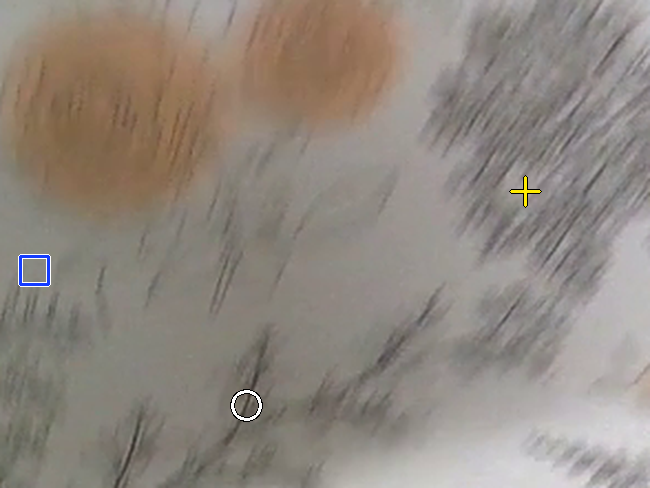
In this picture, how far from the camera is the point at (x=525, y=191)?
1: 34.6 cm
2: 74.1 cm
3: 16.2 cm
3
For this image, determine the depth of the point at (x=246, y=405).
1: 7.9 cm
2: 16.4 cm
2
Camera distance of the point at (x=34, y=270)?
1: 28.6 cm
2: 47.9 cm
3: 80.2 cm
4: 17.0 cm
4
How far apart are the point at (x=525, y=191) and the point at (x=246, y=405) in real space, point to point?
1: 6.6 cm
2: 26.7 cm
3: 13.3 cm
1
